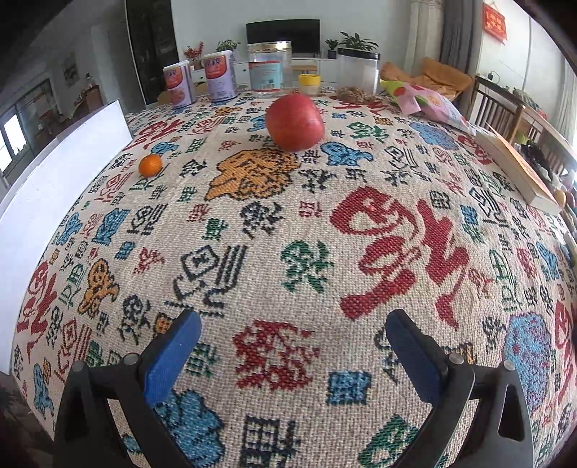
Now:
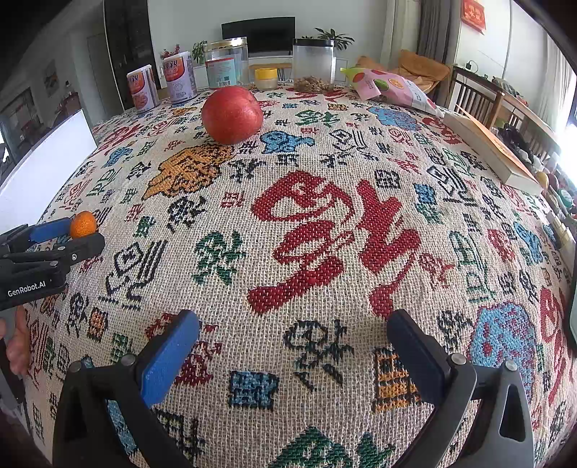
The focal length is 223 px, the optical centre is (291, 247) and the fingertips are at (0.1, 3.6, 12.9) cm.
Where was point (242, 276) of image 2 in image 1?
[334, 285]
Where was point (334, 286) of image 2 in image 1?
[410, 295]
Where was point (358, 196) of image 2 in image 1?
[419, 214]
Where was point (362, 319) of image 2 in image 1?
[432, 322]
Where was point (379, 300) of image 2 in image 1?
[442, 307]
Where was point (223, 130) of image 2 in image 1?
[291, 138]
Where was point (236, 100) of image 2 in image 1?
[306, 110]
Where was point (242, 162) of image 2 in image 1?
[312, 172]
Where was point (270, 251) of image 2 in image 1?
[355, 262]
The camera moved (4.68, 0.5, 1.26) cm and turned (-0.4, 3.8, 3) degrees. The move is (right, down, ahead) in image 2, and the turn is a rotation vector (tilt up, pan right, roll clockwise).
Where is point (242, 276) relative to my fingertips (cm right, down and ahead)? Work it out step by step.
In image 1: (334, 285)
Lens distortion: small
Corrected for the turn = (334, 285) rotated by (0.4, -3.8, -3) degrees = (321, 281)
Disparity in x = 321 − 242 = 79 px
Pixels from centre = 321 − 291 = 30 px
Depth = (focal length × move right − pixels from centre × move ahead) ÷ disparity = (223 × 4.68 − 30 × 1.26) ÷ 79 = (1043.64 − 37.8) ÷ 79 = 1005.84 ÷ 79 = 12.7 cm
Right of the camera = (x − centre x) × depth ÷ focal length = (242 − 291) × 12.7 ÷ 223 = -2.8 cm
Down from the camera = (y − centre y) × depth ÷ focal length = (276 − 247) × 12.7 ÷ 223 = 1.7 cm
Offset = (right, down, depth) − fingertips = (-2.8, 1.7, 12.7) − (0.1, 3.6, 12.9) = (-2.9, -1.9, -0.2) cm
Is that point where the fingertips would close? no
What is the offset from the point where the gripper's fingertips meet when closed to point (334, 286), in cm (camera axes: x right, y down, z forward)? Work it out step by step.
In image 1: (410, 295)
Lens distortion: too large to triangulate
Estimated depth ≈ 12.2 cm
Right of the camera = (x − centre x) × depth ÷ focal length = (334 − 291) × 12.2 ÷ 223 = 2.4 cm
Down from the camera = (y − centre y) × depth ÷ focal length = (286 − 247) × 12.2 ÷ 223 = 2.1 cm
Offset = (right, down, depth) − fingertips = (2.4, 2.1, 12.2) − (0.1, 3.6, 12.9) = (2.3, -1.5, -0.7) cm
Is that point where the fingertips would close? maybe
